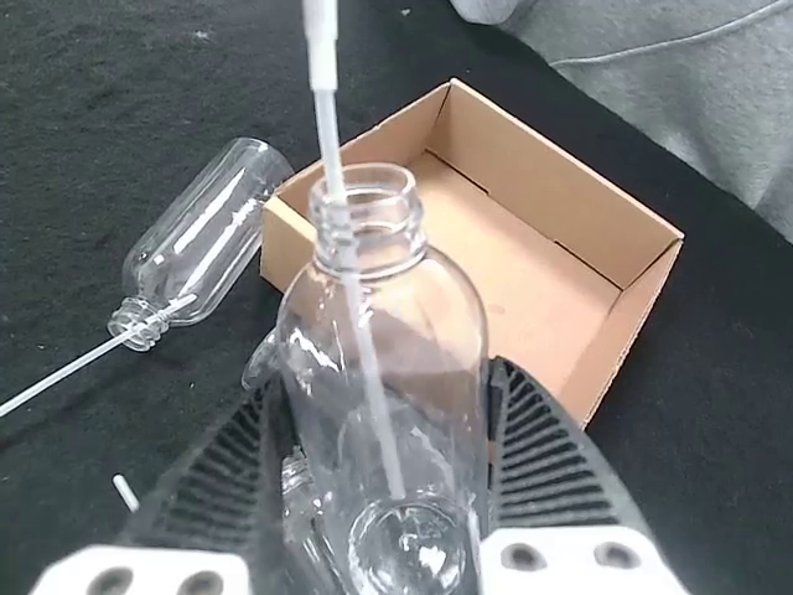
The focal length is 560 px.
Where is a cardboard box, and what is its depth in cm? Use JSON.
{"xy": [568, 260], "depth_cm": 34.0}
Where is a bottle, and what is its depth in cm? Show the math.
Location: (403, 496)
Edges: (284, 379), (482, 379)
Size in pixels = 482 - 284 = 198 px
Real size: about 4.2 cm
Distance from the camera = focal length * real size / size in pixels = 560 * 4.2 / 198 = 11.9 cm
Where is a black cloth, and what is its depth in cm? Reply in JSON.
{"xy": [122, 92], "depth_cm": 32.3}
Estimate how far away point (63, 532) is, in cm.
19.7
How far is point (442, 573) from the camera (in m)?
0.134
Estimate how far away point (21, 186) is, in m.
0.271
